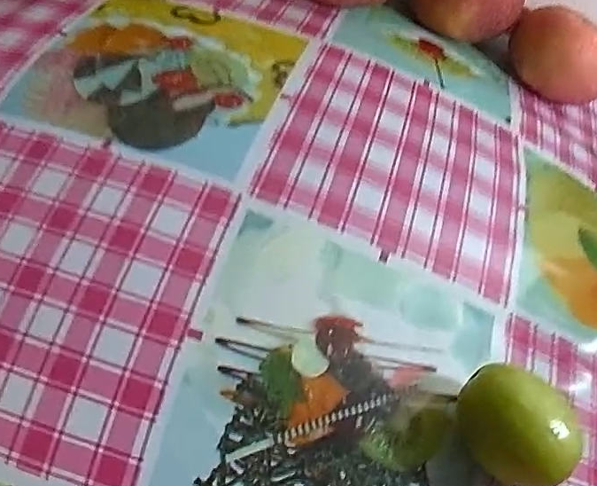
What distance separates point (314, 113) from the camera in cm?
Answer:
Roughly 24.9cm.
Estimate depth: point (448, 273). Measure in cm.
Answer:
Roughly 22.4cm.
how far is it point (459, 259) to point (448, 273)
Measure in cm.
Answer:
Roughly 1.0cm.
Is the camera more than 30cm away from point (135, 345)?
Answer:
No.
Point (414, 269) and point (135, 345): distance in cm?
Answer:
Roughly 11.4cm.
